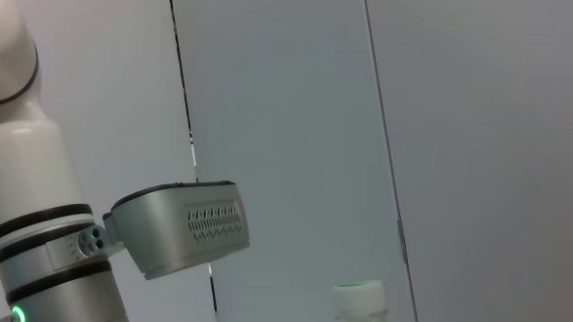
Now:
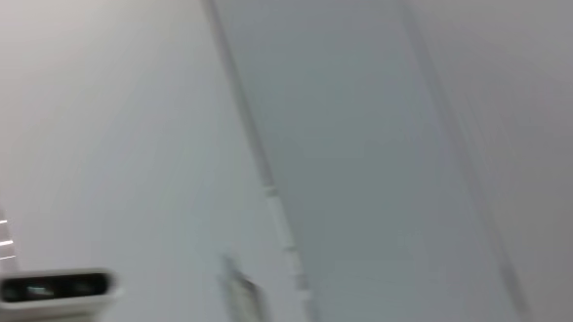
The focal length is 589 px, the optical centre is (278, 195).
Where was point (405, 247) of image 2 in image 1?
[307, 194]
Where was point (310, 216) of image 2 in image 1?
[219, 154]
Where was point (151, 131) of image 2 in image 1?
[65, 37]
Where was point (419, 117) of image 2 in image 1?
[341, 68]
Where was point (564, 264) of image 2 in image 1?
[448, 224]
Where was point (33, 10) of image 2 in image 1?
out of view
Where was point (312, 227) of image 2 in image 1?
[220, 166]
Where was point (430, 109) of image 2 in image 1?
[354, 62]
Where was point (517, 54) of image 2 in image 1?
[443, 19]
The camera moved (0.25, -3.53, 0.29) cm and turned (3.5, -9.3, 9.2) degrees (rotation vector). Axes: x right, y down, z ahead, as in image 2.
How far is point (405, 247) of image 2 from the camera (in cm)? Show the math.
Same point in image 1: (307, 194)
Lens distortion: small
With the camera's turn undone = (307, 194) rotated by (-3.5, 9.3, -9.2) degrees = (407, 218)
Disparity in y = 218 − 247 = -29 px
Pixels from centre = 218 − 195 = 23 px
Depth = (focal length × move down − pixels from centre × move ahead) / disparity = (589 × (-3.53) − 23 × 0.29) / (-29) = (-2079.17 − 6.67) / (-29) = -2085.84 / (-29) = 71.9 cm
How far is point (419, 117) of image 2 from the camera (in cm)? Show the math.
Same point in image 1: (341, 68)
Lens distortion: small
With the camera's turn undone = (341, 68) rotated by (-3.5, 9.3, -9.2) degrees = (420, 86)
Disparity in y = 86 − 117 = -31 px
Pixels from centre = 86 − 195 = -109 px
Depth = (focal length × move down − pixels from centre × move ahead) / disparity = (589 × (-3.53) − (-109) × 0.29) / (-31) = (-2079.17 − (-31.61)) / (-31) = -2047.56 / (-31) = 66.1 cm
